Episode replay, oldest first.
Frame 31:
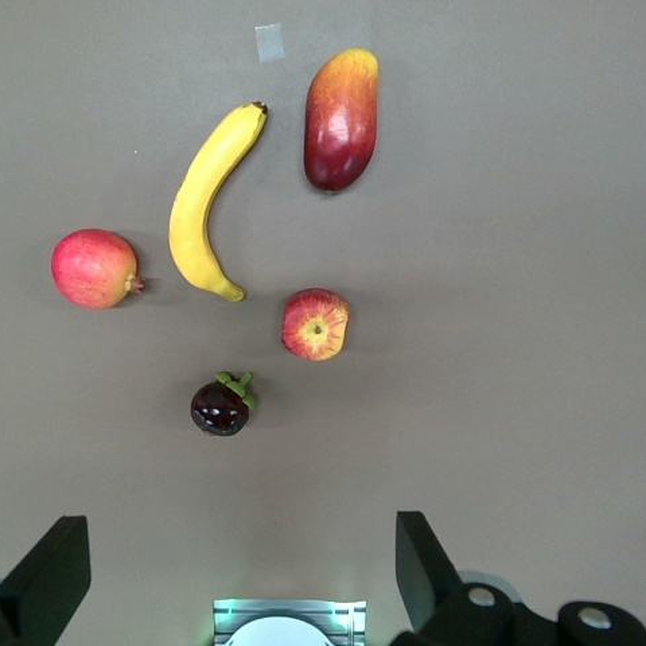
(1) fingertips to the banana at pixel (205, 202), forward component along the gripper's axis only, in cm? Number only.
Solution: 34
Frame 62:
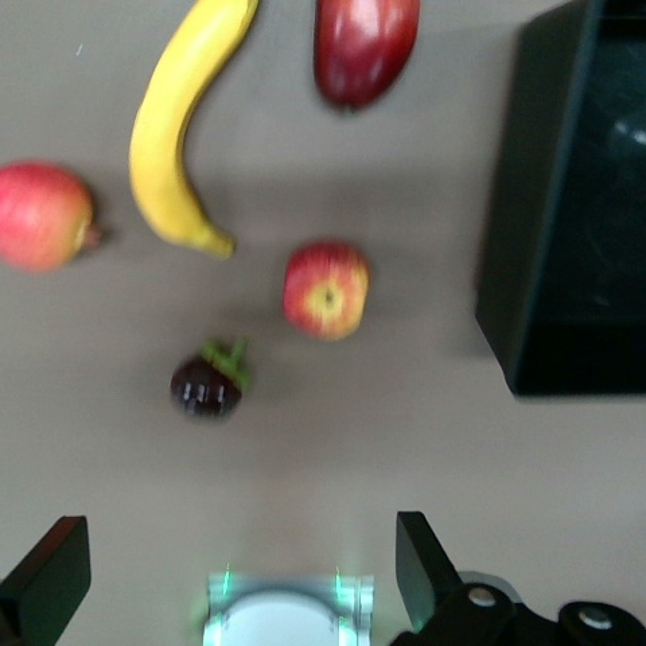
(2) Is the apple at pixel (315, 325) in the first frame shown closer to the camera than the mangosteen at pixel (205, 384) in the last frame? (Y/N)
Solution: N.
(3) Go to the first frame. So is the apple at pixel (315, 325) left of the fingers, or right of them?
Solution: right
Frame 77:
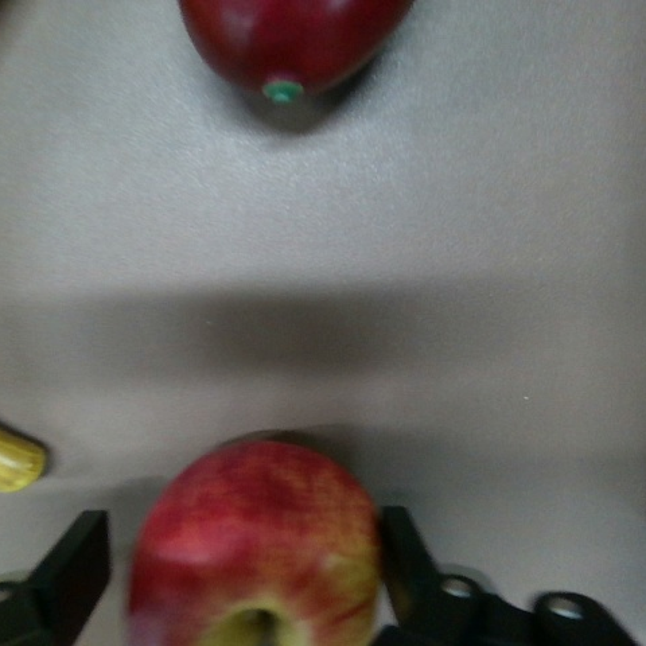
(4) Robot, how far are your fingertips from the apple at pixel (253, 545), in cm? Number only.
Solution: 5
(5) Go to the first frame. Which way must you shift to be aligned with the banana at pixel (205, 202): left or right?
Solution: left
